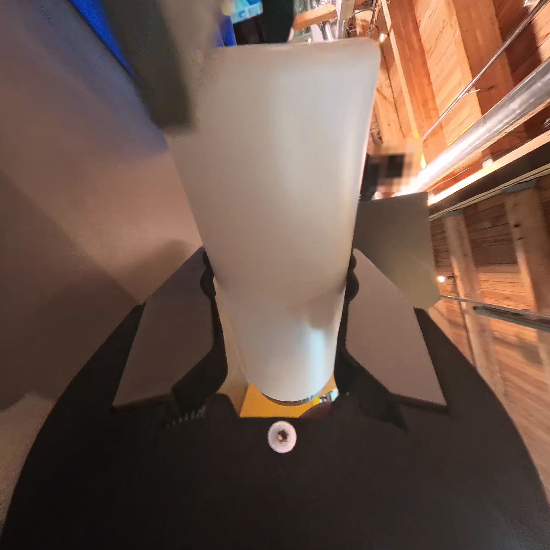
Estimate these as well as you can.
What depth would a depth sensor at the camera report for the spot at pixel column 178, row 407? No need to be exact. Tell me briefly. Approximately 6 cm.
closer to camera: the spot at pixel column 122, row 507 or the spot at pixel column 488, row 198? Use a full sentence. It looks like the spot at pixel column 122, row 507 is nearer.
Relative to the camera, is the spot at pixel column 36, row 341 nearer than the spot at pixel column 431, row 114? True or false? true
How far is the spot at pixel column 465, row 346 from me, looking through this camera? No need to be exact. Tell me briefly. Depth: 454 cm.
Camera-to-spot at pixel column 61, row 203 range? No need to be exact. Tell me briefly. Its depth is about 15 cm.
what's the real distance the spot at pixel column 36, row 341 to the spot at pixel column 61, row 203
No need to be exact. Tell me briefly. Estimated: 8 cm.
